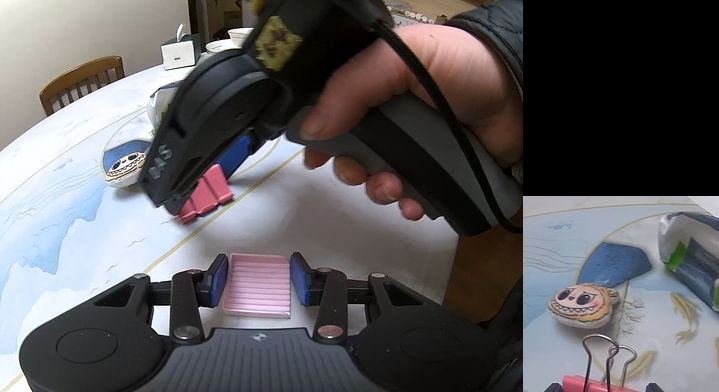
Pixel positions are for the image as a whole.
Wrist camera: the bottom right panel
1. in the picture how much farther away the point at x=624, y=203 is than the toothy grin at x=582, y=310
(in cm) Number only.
16.4
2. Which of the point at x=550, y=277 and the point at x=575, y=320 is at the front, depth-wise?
point at x=575, y=320
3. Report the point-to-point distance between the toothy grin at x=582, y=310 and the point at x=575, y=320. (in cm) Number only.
0.9
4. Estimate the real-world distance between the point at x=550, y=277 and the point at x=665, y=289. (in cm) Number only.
11.8
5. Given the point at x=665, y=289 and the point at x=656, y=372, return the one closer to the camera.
point at x=656, y=372
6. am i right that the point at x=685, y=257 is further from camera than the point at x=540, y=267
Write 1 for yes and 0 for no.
0
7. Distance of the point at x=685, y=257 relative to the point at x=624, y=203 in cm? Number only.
16.9
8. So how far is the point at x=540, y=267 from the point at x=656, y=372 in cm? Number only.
17.1
